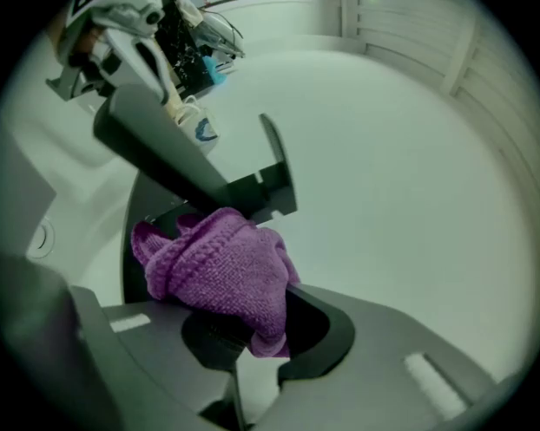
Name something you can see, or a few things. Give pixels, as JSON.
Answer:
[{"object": "faucet", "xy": [194, 179]}, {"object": "cloth", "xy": [224, 271]}]

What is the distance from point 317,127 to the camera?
23.9 cm

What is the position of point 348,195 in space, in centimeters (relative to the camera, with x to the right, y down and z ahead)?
(11.4, -2.9, 17.2)

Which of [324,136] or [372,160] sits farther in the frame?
[324,136]

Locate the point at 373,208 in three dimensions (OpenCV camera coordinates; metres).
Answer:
(0.147, -0.010, 0.157)

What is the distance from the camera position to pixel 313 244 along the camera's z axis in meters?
0.156

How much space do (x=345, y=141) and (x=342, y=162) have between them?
6.1cm

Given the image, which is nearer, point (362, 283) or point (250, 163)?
point (362, 283)

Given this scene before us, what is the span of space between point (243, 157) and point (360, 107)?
353mm

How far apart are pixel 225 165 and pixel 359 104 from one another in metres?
0.410

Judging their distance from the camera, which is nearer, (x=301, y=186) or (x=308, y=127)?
(x=301, y=186)

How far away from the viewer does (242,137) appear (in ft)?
0.877

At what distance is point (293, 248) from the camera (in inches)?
6.27

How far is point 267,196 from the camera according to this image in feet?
0.355

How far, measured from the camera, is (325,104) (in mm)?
276

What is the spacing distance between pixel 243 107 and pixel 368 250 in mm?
472

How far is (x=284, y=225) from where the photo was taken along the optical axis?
17.2cm

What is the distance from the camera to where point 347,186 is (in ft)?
0.581
